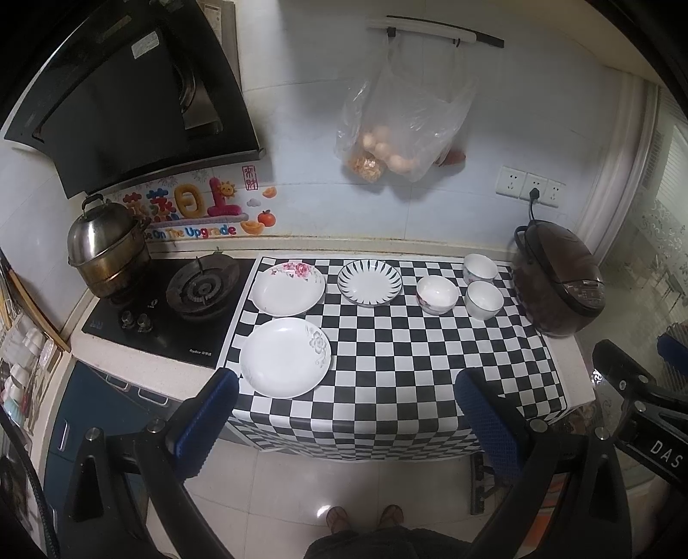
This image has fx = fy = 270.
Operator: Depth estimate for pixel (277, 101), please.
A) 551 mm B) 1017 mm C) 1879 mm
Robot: A
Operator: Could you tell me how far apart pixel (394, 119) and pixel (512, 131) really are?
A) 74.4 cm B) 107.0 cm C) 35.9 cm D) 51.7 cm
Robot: C
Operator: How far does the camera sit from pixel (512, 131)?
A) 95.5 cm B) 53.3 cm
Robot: B
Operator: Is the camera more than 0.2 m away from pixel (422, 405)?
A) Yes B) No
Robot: A
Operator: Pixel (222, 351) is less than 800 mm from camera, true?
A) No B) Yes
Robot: B
